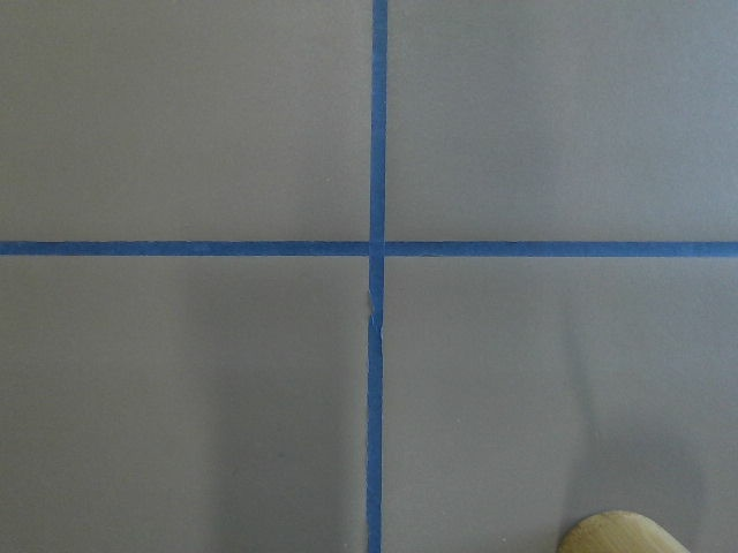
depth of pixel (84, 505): 0.36 m
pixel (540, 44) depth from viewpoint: 0.36 m
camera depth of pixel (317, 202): 0.36 m
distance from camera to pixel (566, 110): 0.36 m
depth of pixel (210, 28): 0.37 m
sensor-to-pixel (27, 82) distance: 0.38 m
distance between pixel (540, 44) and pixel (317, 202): 0.18 m
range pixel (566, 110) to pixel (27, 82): 0.38 m
